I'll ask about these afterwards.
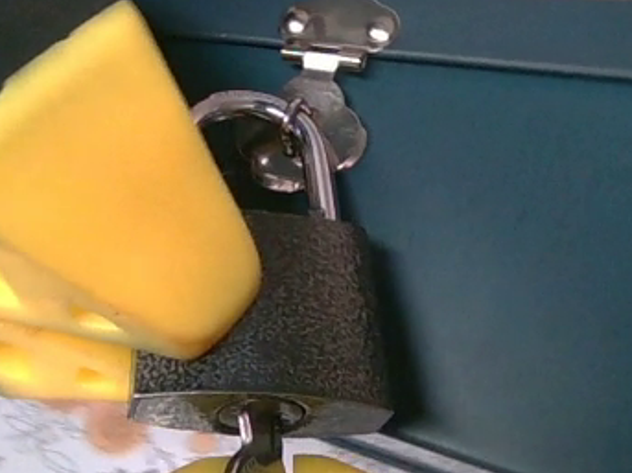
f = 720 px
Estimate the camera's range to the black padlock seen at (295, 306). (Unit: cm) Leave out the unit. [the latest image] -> 9.1
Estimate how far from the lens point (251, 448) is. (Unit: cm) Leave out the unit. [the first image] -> 8.7
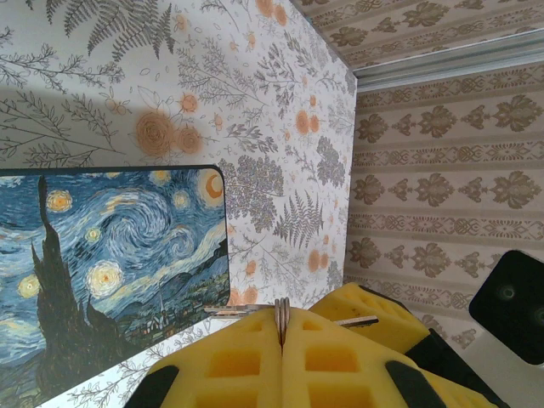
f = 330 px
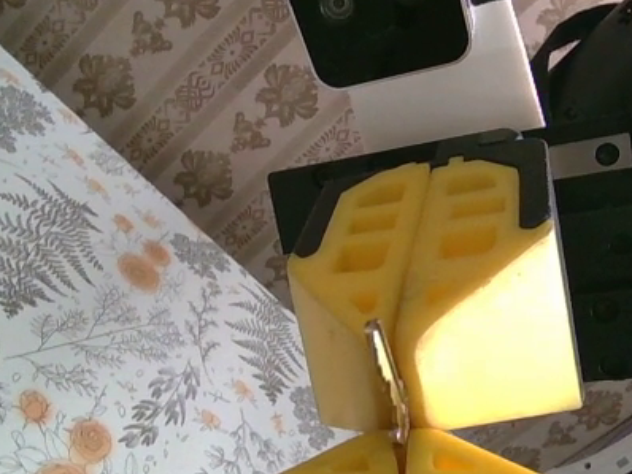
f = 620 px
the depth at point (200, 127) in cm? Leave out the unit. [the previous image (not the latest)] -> 36.4
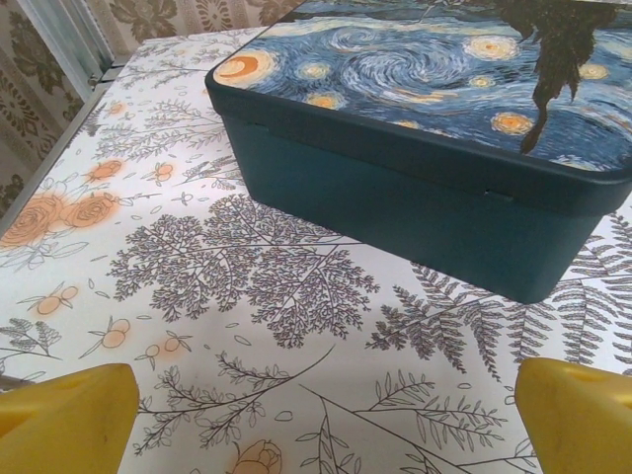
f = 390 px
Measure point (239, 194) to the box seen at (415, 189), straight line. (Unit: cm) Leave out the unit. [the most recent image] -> 11.9
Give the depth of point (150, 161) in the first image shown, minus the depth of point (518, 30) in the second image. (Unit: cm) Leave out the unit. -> -49.8
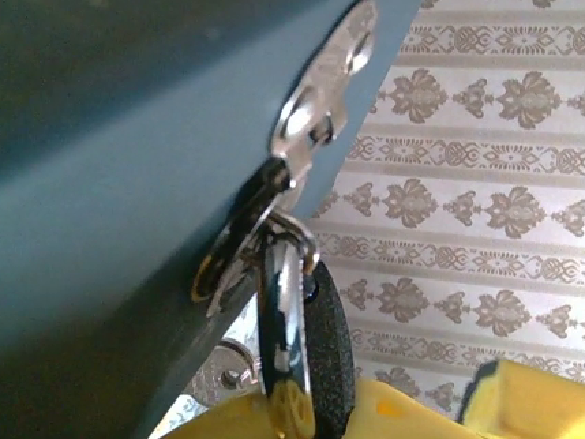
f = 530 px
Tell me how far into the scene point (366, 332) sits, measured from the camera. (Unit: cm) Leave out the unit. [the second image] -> 14.4
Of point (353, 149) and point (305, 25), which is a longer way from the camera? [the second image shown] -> point (353, 149)
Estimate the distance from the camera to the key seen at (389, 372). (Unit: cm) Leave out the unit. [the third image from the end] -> 8.6
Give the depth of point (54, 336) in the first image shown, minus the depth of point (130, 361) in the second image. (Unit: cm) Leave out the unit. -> -21.5
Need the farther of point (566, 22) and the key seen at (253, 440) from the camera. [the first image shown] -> point (566, 22)
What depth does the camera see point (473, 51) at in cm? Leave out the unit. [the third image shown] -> 15.2
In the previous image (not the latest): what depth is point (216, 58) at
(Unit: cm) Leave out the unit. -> 35.6
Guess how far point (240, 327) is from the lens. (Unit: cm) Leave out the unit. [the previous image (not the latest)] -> 17.8
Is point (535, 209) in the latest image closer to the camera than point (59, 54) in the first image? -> No.
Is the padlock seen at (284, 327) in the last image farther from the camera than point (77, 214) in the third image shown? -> No.
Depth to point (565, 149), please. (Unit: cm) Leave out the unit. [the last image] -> 63.9
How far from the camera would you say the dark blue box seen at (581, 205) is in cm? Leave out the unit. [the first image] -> 10.3
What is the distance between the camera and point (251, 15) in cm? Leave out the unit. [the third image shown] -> 64.1
